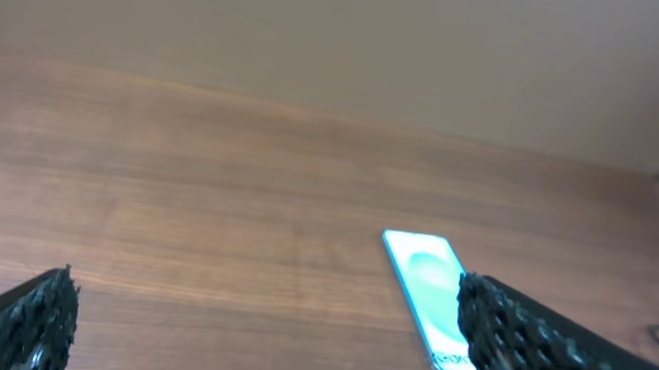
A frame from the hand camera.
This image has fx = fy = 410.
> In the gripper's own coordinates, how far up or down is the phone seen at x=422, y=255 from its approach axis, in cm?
18.8 cm down
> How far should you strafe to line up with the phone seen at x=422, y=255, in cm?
13.8 cm right
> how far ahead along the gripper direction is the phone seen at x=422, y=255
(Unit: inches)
9.1 in
